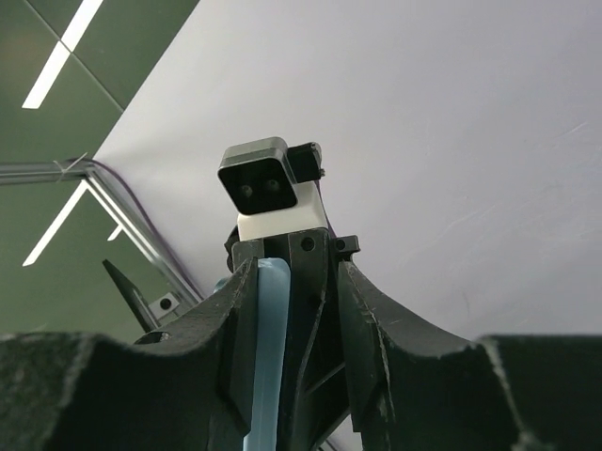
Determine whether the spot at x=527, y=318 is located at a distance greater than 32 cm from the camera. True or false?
true

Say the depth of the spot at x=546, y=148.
about 54.1 cm

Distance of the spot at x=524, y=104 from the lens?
about 53.6 cm

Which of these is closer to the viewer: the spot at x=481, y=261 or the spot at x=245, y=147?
the spot at x=245, y=147

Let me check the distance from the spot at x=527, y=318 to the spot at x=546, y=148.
about 27.4 cm

